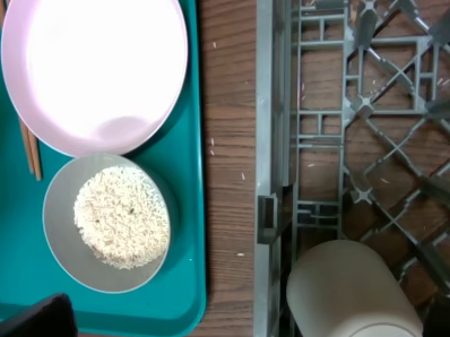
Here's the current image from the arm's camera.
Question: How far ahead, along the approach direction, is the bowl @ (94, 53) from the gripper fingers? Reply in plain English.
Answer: 28.1 centimeters in the pointing direction.

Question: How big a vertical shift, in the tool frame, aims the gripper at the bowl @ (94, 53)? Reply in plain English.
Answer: Should be 3.8 centimeters up.

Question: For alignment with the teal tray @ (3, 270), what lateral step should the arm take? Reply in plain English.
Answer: 26.6 centimeters to the left, roughly.

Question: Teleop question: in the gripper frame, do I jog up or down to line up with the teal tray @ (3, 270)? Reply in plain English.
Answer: It's down in the gripper's frame.

